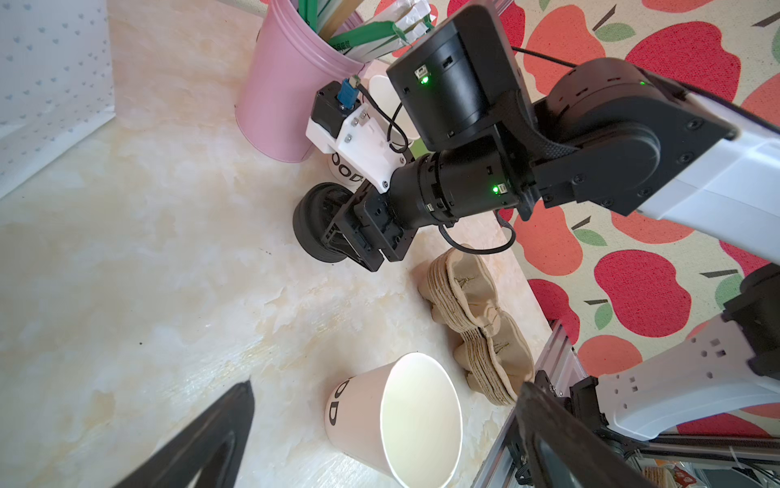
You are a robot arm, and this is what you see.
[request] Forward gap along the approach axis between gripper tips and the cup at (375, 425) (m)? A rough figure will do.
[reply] Approximately 0.06m.
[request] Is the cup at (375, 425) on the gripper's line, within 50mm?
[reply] nope
